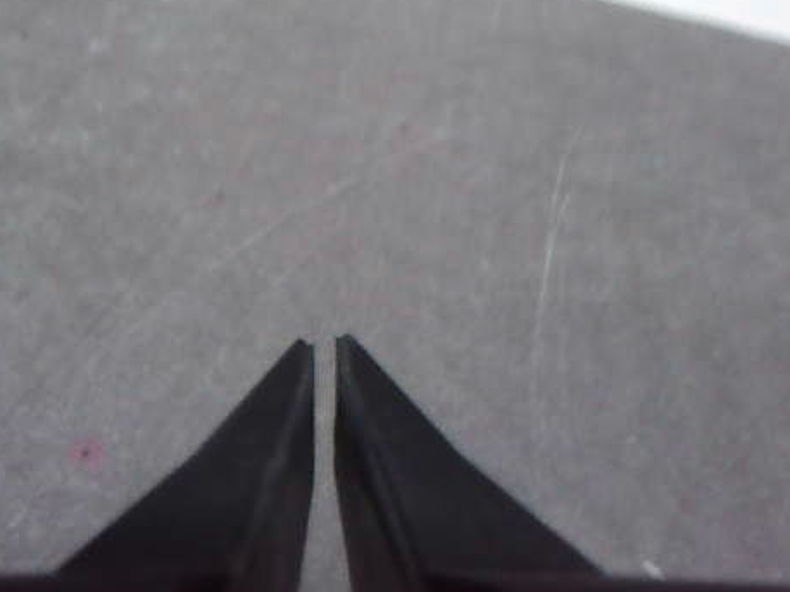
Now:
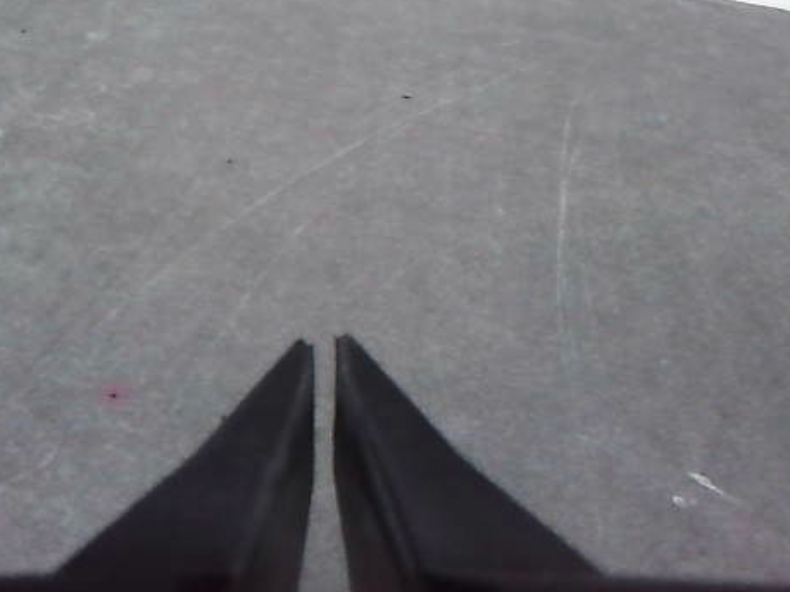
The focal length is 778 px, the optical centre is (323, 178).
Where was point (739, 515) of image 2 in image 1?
out of view
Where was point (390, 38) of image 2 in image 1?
[393, 60]
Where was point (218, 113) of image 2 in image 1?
[213, 139]
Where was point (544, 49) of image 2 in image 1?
[547, 79]
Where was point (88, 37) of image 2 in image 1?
[89, 46]
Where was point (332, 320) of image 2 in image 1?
hidden
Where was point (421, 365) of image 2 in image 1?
hidden
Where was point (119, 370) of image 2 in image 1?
[93, 425]
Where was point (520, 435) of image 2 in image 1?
hidden
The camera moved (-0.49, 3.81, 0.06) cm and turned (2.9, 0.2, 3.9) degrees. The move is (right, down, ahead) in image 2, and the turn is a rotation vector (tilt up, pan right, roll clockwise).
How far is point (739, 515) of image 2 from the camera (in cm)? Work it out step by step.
Match in image 1: out of view, so can't triangulate
Estimated depth ≈ 24.4 cm
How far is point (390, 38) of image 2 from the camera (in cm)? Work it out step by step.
Match in image 1: (393, 60)
Lens distortion: small
Without the rotation = (393, 60) rotated by (-2.9, -0.2, -3.9) degrees = (383, 96)
Disparity in y = 96 - 38 = 58 px
Pixels from centre = 96 - 178 = -82 px
Depth = (focal length × move down - pixels from centre × move ahead) / disparity = (778 × 3.81 - (-82) × 0.06) / 58 = (2964.18 - (-4.92)) / 58 = 2969.1 / 58 = 51.2 cm
